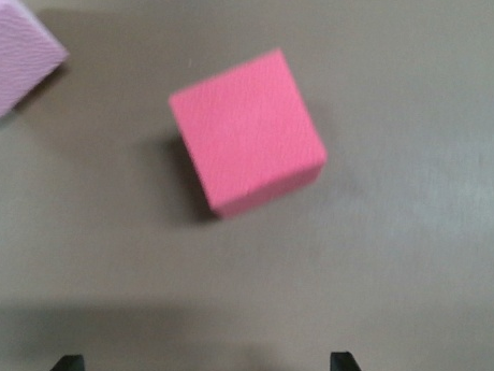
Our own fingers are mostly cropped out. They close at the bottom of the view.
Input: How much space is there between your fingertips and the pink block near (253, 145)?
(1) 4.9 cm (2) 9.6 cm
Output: 2
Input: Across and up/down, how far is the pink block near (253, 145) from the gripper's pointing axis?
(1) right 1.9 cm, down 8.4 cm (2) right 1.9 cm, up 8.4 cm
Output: 2
